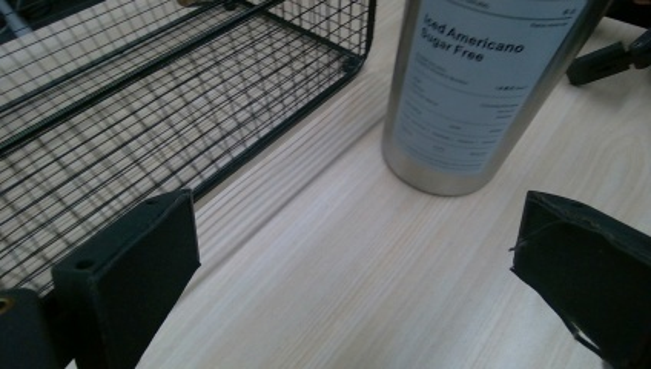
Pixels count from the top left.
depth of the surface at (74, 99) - 11.9 inches
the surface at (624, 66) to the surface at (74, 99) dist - 18.8 inches
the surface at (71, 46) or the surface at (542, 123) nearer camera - The surface at (542, 123)
